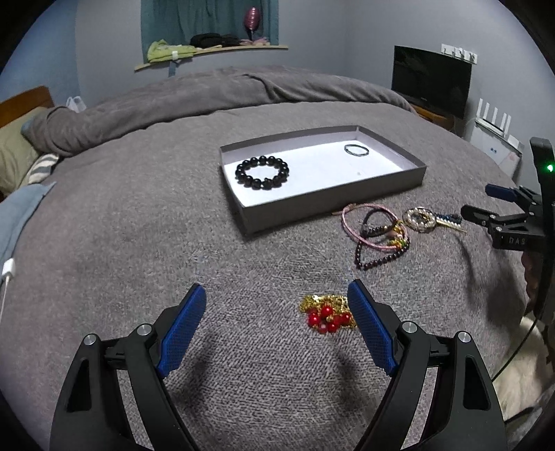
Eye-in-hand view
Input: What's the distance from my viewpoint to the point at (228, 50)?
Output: 156.0 cm
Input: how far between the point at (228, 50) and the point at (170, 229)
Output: 227.8 cm
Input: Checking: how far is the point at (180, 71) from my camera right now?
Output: 152.2 cm
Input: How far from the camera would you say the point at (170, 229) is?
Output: 23.7 cm
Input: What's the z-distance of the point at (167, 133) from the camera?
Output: 51.0 cm
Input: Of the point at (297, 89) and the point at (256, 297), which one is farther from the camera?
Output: the point at (297, 89)
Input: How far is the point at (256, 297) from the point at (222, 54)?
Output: 236.3 cm
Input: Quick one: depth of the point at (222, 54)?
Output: 157.8 cm
